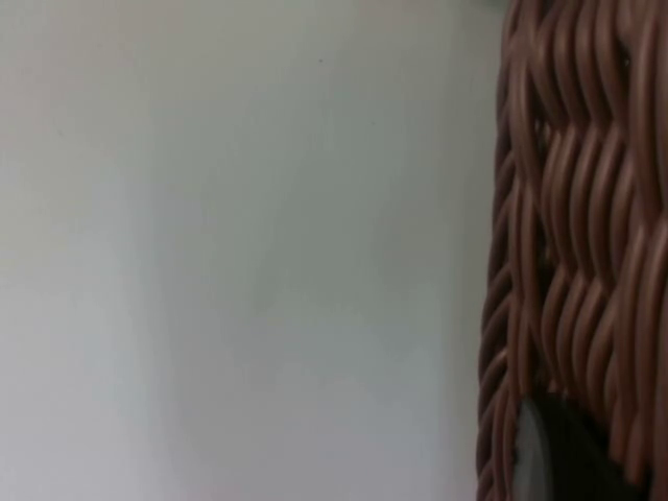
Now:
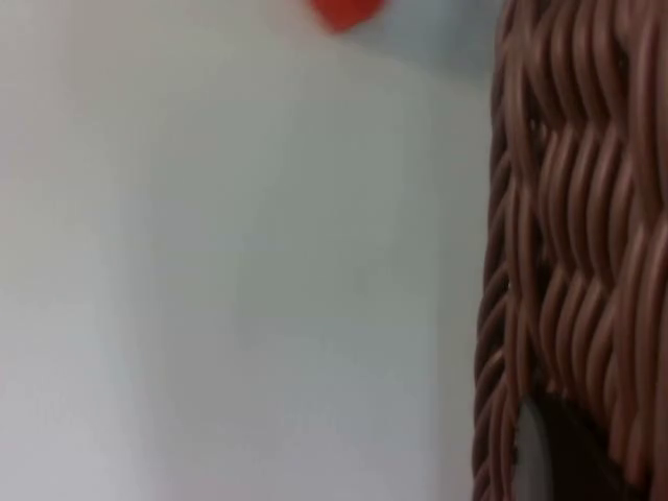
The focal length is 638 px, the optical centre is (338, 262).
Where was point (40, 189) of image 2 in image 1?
[132, 106]
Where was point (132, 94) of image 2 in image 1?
[226, 16]
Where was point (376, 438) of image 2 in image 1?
[429, 383]
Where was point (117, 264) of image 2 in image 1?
[200, 188]
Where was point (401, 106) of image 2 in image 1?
[486, 51]
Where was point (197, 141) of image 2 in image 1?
[285, 70]
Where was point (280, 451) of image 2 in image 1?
[338, 386]
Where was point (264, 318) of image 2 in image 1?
[334, 255]
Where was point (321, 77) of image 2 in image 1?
[411, 14]
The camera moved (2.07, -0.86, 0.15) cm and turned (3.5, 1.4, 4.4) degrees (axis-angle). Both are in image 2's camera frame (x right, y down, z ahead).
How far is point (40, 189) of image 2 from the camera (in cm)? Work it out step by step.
Same point in image 1: (132, 106)
Lens distortion: small
With the camera's turn undone = (132, 106) rotated by (-3.5, -1.4, -4.4) degrees = (107, 162)
Shift in x = 107 - 40 = 67 px
Pixels from centre = 107 - 338 = -231 px
Depth = (focal length * move right - pixels from centre * move ahead) / shift = (638 * 2.07 - (-231) * 0.15) / 67 = (1320.66 - (-34.65)) / 67 = 1355.31 / 67 = 20.2 cm
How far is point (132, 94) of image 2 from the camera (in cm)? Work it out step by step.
Same point in image 1: (226, 16)
Lens distortion: small
With the camera's turn undone = (226, 16) rotated by (-3.5, -1.4, -4.4) degrees = (196, 68)
Shift in x = 196 - 132 = 64 px
Pixels from centre = 196 - 338 = -142 px
Depth = (focal length * move right - pixels from centre * move ahead) / shift = (638 * 2.07 - (-142) * 0.15) / 64 = (1320.66 - (-21.3)) / 64 = 1341.96 / 64 = 21.0 cm
